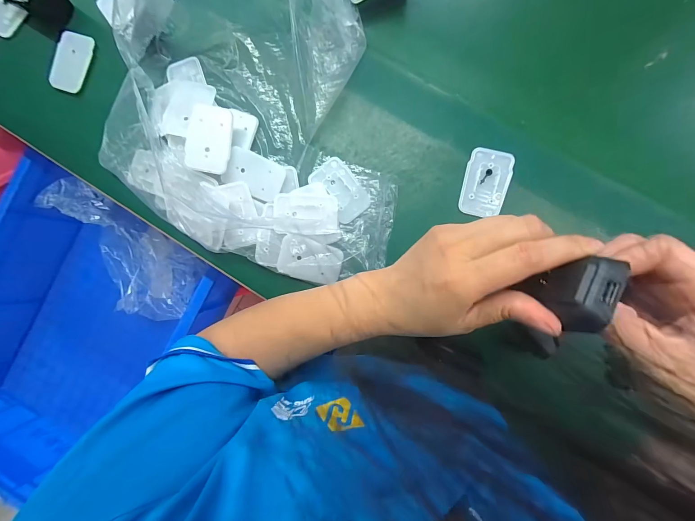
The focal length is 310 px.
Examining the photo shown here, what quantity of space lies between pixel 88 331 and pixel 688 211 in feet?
3.849

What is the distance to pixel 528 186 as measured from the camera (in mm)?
328

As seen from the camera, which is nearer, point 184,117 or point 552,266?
point 552,266

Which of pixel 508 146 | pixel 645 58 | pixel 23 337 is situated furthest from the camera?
pixel 23 337

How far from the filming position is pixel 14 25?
0.380m

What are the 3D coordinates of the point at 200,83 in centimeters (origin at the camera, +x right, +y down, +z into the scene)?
(-16.7, -20.2, 35.3)

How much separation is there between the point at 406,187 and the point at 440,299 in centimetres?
18.5

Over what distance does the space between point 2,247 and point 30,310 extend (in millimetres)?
178

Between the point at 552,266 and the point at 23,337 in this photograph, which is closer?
the point at 552,266

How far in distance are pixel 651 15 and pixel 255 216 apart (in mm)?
697

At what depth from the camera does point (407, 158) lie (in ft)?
1.111

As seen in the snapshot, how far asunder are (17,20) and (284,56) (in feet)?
1.125

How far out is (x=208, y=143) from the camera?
1.074ft

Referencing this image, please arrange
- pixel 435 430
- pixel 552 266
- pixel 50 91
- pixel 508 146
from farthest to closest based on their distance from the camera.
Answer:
pixel 50 91, pixel 508 146, pixel 435 430, pixel 552 266

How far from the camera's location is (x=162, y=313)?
602 millimetres

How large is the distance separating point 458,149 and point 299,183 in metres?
0.175

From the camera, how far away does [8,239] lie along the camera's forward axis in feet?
1.794

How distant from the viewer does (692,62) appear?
0.475 m

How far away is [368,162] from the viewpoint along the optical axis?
1.131 feet

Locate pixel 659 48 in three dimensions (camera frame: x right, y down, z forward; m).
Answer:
(0.504, -0.342, 0.500)

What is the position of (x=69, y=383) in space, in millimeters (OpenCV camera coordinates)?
(-590, 262, 661)

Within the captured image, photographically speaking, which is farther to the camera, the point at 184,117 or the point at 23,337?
the point at 23,337

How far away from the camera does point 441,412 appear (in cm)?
22.3
